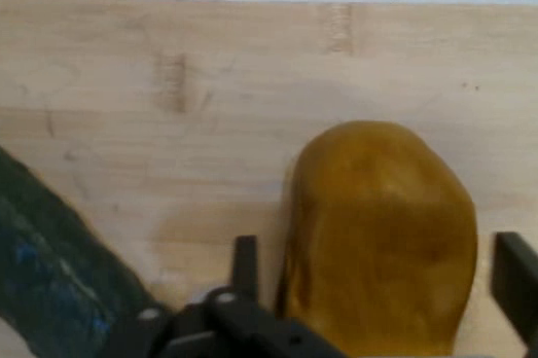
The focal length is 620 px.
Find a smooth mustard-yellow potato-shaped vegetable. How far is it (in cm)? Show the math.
Position in the image: (378, 236)
Edge pixels: (289, 230), (476, 253)
Span in the image = √((476 − 289)² + (253 − 230)²) = 188 px
Physical span ≈ 5.6 cm
Distance from the camera = focal length × physical span / span in the image = 620 × 5.6 / 188 = 18.5 cm
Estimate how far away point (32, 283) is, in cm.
20.1
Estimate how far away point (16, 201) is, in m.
0.209
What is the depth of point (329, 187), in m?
0.191
